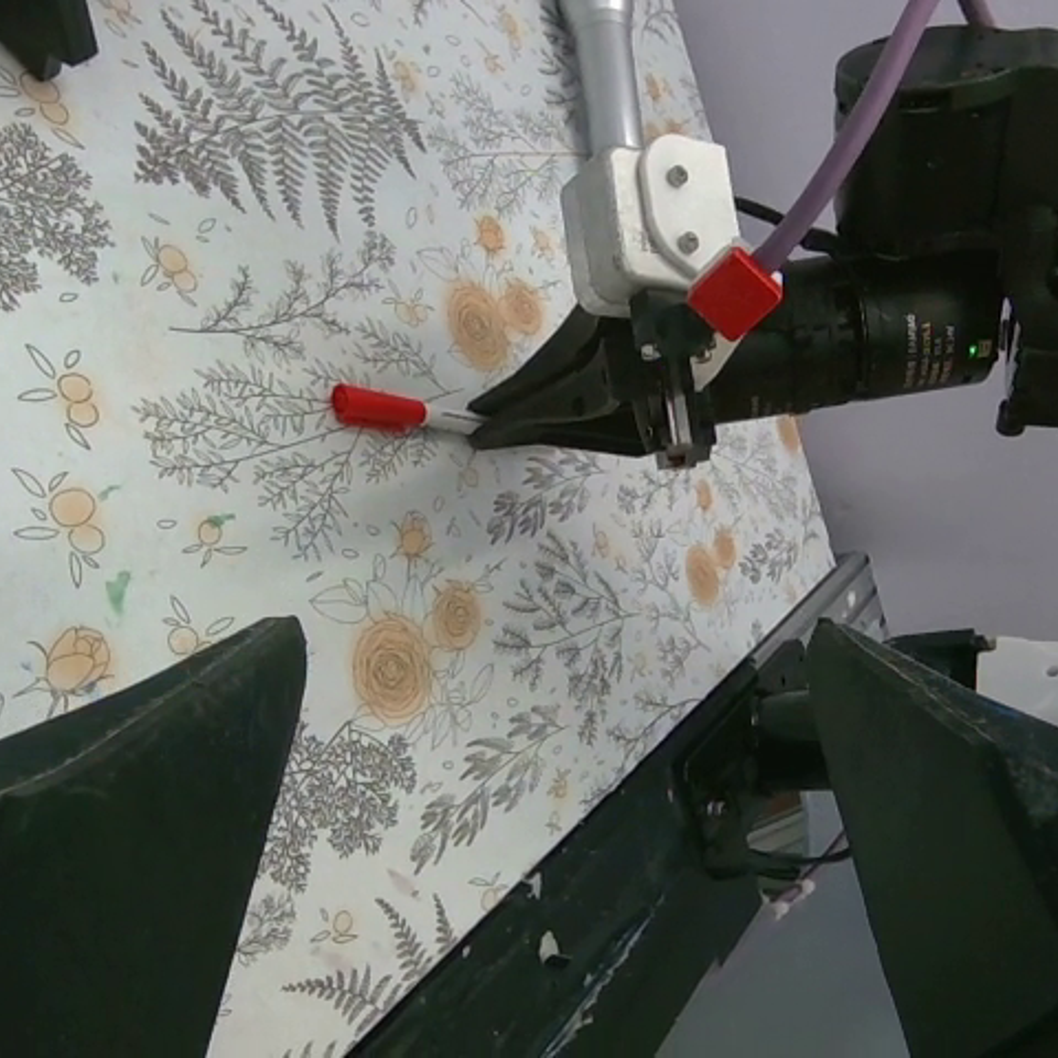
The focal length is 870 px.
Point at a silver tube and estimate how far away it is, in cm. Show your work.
Position in the image: (618, 100)
Edge pixels: (580, 77), (635, 72)
Size in the image = √((635 - 580)² + (77 - 72)²) = 55 px
Real size ≈ 3.3 cm
Distance from the camera = focal length × real size / size in the image = 870 × 3.3 / 55 = 52.2 cm
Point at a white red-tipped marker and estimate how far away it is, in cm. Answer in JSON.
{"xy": [358, 406], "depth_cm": 33.2}
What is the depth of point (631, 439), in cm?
35.8
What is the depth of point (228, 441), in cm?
29.3
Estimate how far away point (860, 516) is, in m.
0.776
